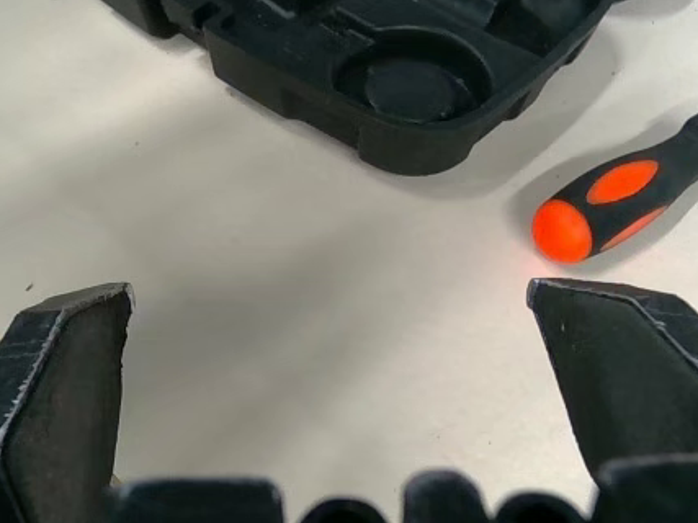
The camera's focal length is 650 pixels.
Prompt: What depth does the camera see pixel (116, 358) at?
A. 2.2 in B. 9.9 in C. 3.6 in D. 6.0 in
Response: C.

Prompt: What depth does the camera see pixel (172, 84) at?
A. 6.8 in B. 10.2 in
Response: B.

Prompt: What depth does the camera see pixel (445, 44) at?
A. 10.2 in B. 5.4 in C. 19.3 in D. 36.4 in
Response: A.

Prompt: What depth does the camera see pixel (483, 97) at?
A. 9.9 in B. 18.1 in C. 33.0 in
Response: A.

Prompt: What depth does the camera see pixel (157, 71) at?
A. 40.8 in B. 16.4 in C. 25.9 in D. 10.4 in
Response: D.

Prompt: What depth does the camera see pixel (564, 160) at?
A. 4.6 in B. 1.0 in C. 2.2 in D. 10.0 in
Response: D.

